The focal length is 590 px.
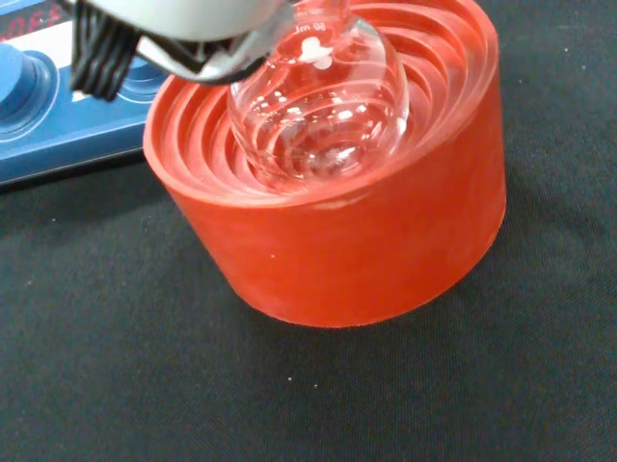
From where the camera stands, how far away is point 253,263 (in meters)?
0.146

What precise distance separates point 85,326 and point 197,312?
0.038 m

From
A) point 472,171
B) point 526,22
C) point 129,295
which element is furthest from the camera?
point 526,22

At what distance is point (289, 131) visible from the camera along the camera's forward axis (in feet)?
0.500

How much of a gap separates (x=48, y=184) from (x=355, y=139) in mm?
151

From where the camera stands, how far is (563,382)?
0.135 m

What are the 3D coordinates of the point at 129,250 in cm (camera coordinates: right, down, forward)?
(-6.3, 0.7, 20.4)

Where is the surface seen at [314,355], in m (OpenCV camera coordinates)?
(0.001, 0.033, 0.157)

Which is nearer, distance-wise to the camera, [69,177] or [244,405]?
[244,405]

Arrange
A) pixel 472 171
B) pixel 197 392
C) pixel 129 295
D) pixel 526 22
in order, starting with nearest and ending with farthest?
pixel 472 171 → pixel 197 392 → pixel 129 295 → pixel 526 22

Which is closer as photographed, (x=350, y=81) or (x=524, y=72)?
(x=350, y=81)

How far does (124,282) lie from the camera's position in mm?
195

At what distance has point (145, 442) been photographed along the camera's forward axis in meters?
0.154

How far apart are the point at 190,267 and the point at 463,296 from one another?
87mm

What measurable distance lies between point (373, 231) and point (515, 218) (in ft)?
0.187

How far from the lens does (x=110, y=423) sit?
160 mm

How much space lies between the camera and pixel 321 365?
0.154m

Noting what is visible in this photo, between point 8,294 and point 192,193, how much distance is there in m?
0.109

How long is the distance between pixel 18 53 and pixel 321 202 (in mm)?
164

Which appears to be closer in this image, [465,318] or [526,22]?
[465,318]

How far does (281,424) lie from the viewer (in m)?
0.147

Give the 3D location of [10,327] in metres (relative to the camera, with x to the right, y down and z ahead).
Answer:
(-0.099, 0.032, 0.196)

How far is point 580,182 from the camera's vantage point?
0.559 feet
